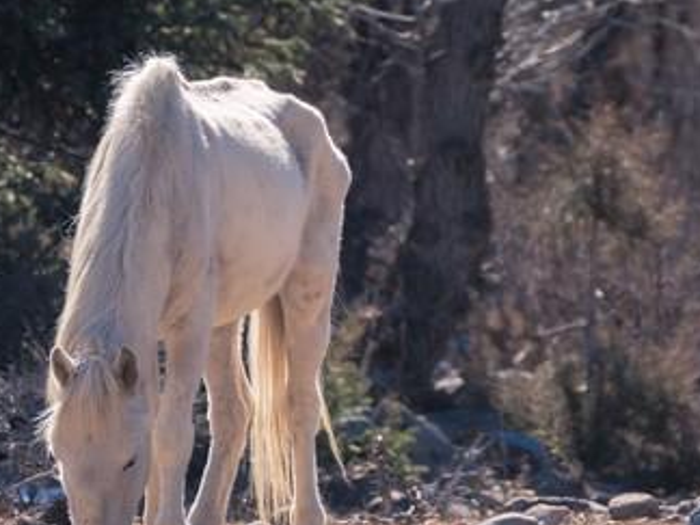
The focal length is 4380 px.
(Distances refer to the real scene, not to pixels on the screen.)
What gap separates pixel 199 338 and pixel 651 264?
1569 centimetres

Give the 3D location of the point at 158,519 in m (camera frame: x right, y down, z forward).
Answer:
(-0.72, 0.97, 16.56)

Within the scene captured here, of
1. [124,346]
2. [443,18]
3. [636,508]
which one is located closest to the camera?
[124,346]

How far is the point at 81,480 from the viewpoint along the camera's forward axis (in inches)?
601

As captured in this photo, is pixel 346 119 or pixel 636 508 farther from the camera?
pixel 346 119

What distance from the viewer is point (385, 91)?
36.1 meters

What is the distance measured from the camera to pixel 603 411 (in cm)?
2813

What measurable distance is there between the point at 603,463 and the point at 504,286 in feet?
20.8

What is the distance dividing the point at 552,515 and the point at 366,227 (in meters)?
14.0

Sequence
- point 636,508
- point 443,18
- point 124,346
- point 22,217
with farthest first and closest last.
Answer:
1. point 443,18
2. point 22,217
3. point 636,508
4. point 124,346

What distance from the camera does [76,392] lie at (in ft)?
49.6

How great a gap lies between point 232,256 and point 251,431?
71.4 inches

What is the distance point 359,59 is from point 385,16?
112 inches

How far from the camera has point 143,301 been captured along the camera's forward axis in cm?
1614

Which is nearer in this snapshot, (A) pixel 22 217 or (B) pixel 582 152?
(A) pixel 22 217

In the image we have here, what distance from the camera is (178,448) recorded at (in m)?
16.8

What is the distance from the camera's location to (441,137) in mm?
31973

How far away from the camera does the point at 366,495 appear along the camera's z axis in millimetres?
24375

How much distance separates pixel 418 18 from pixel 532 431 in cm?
616

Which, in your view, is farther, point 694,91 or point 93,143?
point 694,91

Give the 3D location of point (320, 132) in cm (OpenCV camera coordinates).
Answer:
(-13, -59, 1998)

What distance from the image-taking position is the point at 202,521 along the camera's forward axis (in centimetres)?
1817

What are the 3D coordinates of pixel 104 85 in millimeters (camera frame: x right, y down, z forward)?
(-1475, -1065, 26338)
